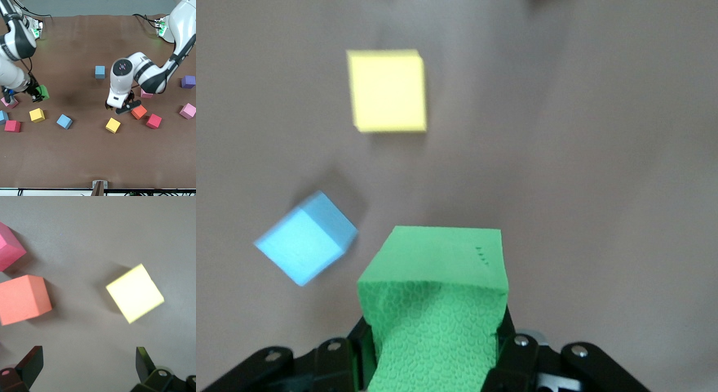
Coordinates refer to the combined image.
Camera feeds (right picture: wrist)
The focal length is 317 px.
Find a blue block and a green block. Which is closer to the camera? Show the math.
Blue block: at (305, 238), depth: about 30.7 cm
Green block: at (437, 314), depth: about 12.2 cm
Compare the depths: 12.2 < 30.7
Answer: green block
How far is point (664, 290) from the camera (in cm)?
41.2
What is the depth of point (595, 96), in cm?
34.1
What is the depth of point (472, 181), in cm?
35.7
